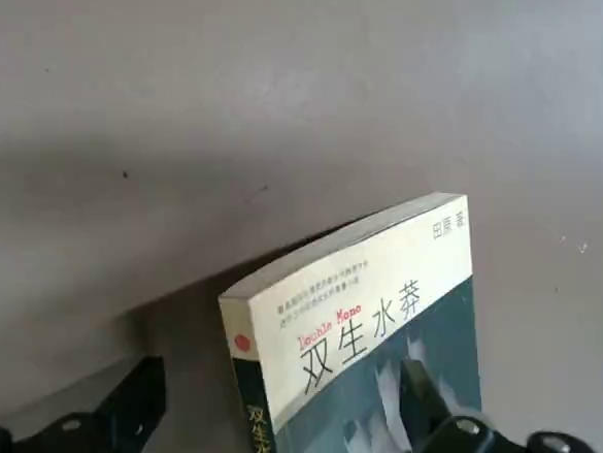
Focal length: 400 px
Find the depth of the book at (366, 323). Give it in metres. Answer in JSON. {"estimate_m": 0.172}
Checking: how far is pixel (300, 158) from the book at (366, 323) (metres)? Answer in JSON. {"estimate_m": 0.080}
What's the depth to pixel (176, 184) (metres)? Answer in JSON. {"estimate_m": 0.155}
depth from camera for pixel (287, 88)
Give it in metres. Answer in JSON. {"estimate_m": 0.179}
Hey, which is nearer the camera, pixel (411, 376) or pixel (600, 92)? Answer in JSON. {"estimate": "pixel (411, 376)"}
